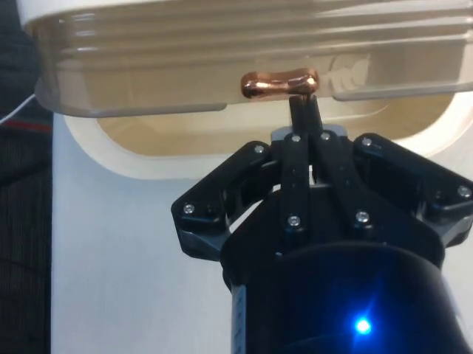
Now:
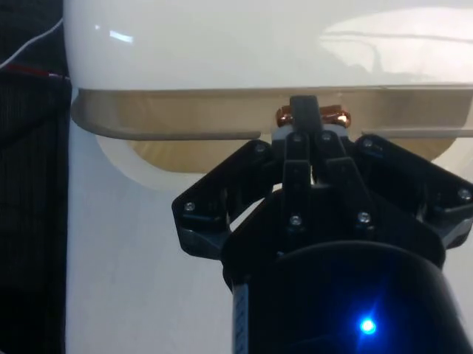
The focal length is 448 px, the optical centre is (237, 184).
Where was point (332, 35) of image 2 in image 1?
out of view
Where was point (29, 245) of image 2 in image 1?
[30, 306]
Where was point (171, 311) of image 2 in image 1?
[165, 341]
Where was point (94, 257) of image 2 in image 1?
[81, 282]
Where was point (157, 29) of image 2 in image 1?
out of view
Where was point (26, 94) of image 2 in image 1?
[28, 149]
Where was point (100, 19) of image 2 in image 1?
out of view
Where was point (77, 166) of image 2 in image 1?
[61, 181]
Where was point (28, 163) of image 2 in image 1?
[30, 218]
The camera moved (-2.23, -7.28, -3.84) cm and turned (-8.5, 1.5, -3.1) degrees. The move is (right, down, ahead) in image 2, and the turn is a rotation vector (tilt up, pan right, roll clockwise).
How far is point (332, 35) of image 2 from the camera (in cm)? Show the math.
Same point in image 1: out of view, so can't triangulate
Estimated depth ≈ 23.9 cm
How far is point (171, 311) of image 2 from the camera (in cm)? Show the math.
Same point in image 1: (165, 341)
Lens distortion: small
Without the rotation = (165, 341) rotated by (8.5, -1.5, 3.1) degrees = (150, 266)
Shift in y = 266 - 311 = -45 px
Pixels from centre = 266 - 184 = 82 px
Depth = (focal length * move down - pixels from centre * move ahead) / shift = (448 * (-7.28) - 82 * (-3.84)) / (-45) = (-3261.44 - (-314.88)) / (-45) = -2946.56 / (-45) = 65.5 cm
